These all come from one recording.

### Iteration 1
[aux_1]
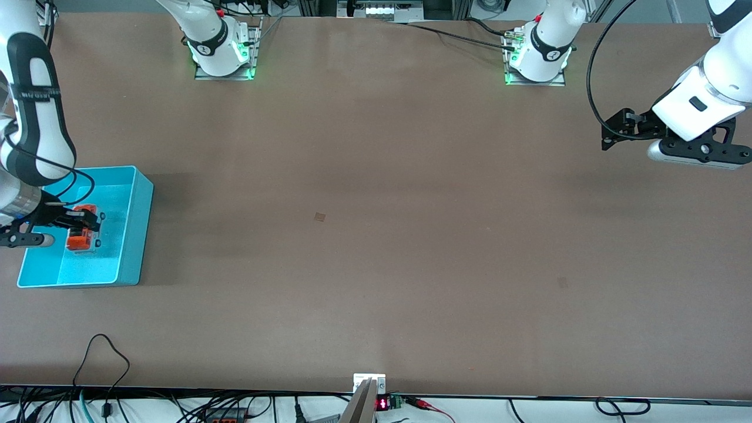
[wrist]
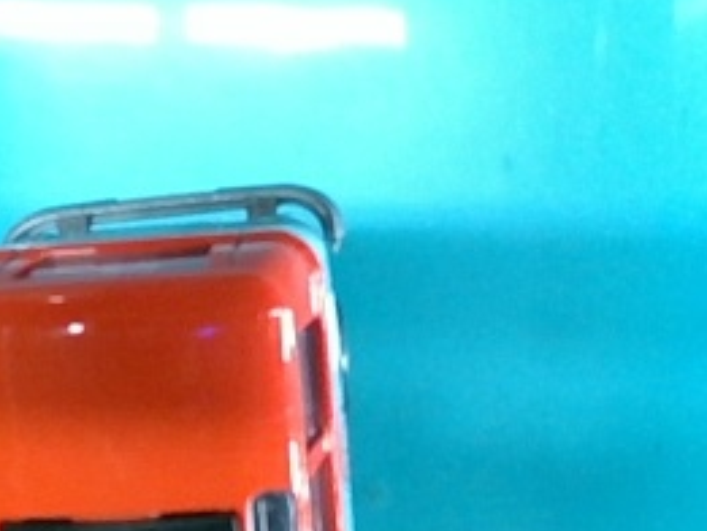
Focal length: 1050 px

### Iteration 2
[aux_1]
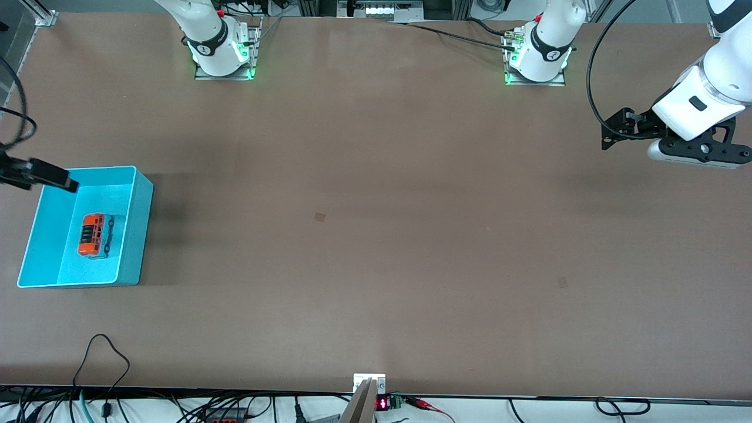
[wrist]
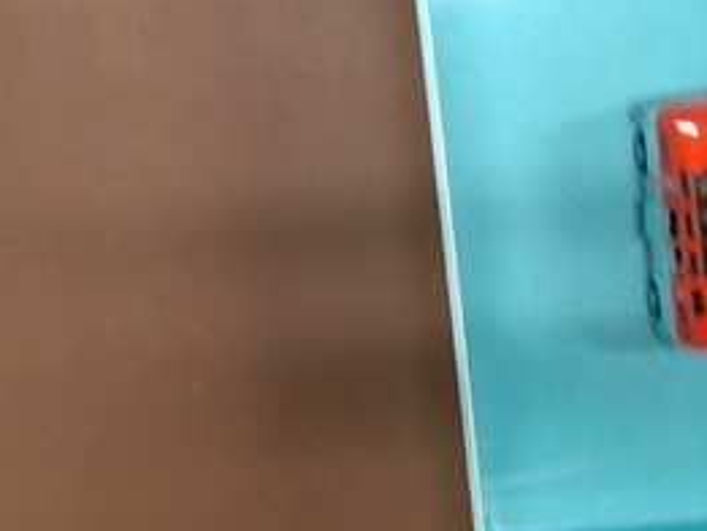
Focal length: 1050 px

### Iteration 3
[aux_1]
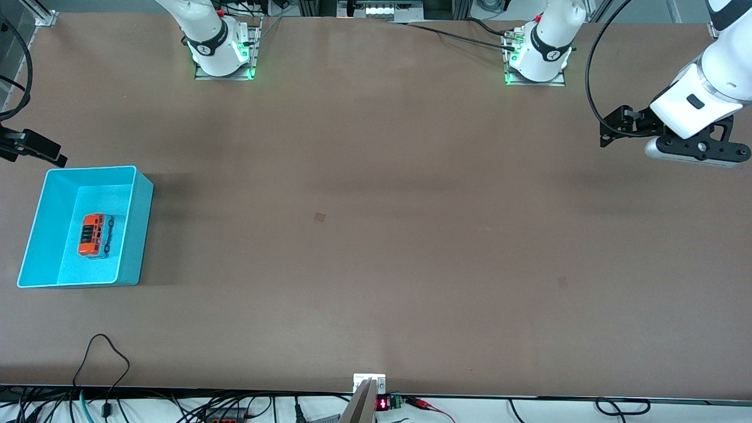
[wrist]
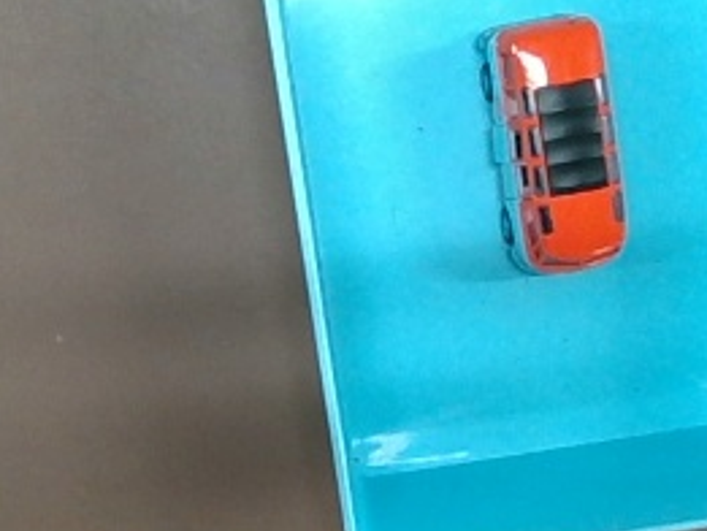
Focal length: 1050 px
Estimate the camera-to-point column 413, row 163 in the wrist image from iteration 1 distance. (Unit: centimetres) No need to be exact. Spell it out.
Twenty-seven centimetres.
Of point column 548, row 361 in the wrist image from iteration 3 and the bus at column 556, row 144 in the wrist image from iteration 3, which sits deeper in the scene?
Point column 548, row 361 in the wrist image from iteration 3.
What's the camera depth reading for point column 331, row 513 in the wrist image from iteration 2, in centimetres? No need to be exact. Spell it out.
Fifty-seven centimetres.
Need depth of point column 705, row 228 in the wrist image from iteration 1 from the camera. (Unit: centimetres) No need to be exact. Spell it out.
Twenty-eight centimetres.
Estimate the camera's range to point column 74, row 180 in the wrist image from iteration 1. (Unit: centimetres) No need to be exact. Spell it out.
Twenty-six centimetres.
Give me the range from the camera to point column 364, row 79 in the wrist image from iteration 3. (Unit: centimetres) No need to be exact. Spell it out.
Fifty-three centimetres.
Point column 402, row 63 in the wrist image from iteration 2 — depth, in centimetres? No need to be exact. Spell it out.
Fifty-three centimetres.
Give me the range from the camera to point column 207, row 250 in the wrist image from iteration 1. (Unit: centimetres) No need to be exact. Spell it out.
Twelve centimetres.
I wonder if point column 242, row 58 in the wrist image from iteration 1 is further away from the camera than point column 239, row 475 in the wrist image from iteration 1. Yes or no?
Yes.
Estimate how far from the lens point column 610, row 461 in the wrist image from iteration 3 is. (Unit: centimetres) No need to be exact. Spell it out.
Fifty-five centimetres.
